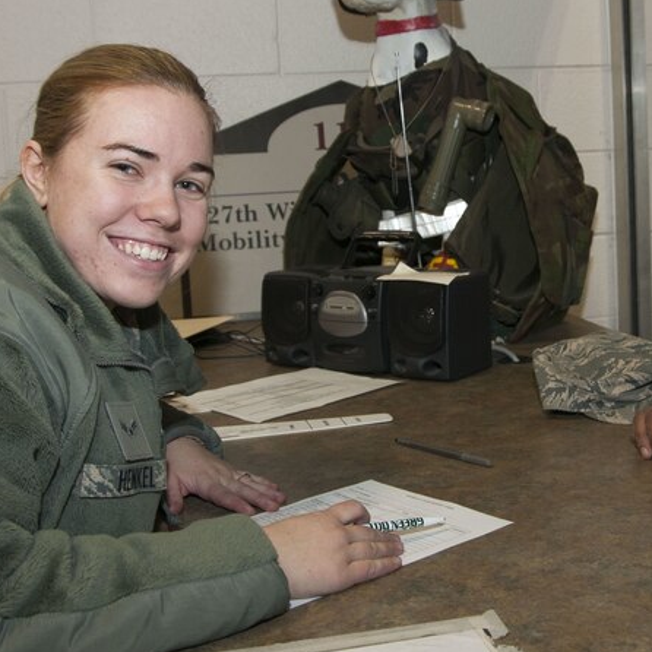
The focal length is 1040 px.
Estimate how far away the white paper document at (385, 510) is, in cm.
125.9
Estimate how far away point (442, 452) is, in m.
1.490
